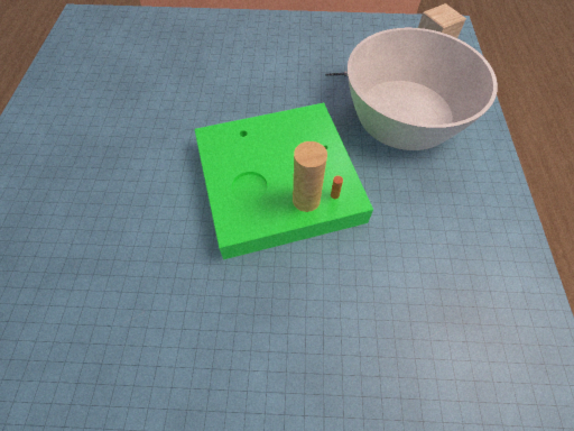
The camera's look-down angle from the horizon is 60°.
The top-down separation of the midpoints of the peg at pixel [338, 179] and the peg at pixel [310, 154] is 0.024 m.
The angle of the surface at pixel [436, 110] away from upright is 90°.
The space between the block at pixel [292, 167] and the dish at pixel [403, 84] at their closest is 0.025 m.
